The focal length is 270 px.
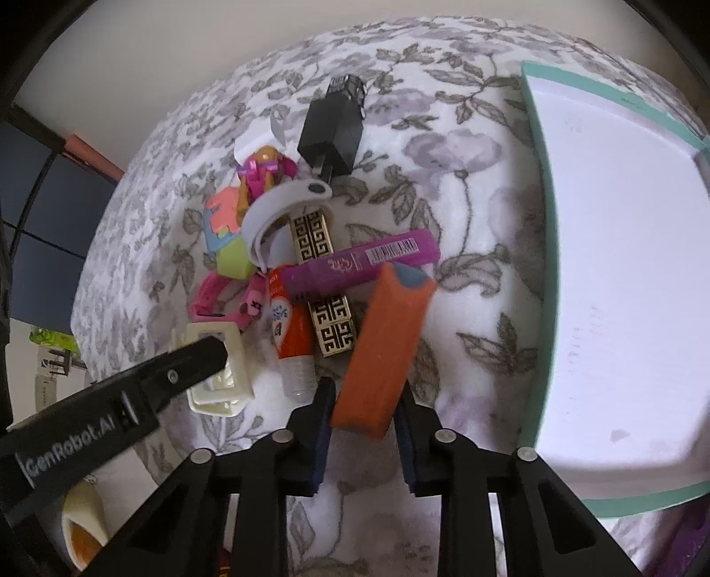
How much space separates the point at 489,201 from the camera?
139 millimetres

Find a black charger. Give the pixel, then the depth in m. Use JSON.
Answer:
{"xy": [333, 129], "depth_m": 0.144}

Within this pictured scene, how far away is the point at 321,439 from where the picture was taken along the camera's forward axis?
83 mm

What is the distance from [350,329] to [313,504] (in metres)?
0.109

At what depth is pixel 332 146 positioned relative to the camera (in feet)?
0.483

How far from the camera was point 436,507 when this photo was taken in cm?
11.1

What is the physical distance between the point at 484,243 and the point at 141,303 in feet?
1.114

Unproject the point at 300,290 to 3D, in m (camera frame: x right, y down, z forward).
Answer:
(-0.029, -0.011, 0.131)

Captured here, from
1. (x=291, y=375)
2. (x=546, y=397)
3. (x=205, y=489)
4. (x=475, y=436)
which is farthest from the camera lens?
(x=291, y=375)

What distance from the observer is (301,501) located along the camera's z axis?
13.4cm

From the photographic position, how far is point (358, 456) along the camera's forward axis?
13.1cm

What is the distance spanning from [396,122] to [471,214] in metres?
0.105

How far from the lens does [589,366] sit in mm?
99

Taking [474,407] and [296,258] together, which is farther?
[296,258]

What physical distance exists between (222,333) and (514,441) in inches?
7.00

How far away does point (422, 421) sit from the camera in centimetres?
8.9

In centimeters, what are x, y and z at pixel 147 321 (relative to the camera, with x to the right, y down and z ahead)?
(-22.8, 1.0, 22.8)

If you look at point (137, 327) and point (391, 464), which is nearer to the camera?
point (391, 464)
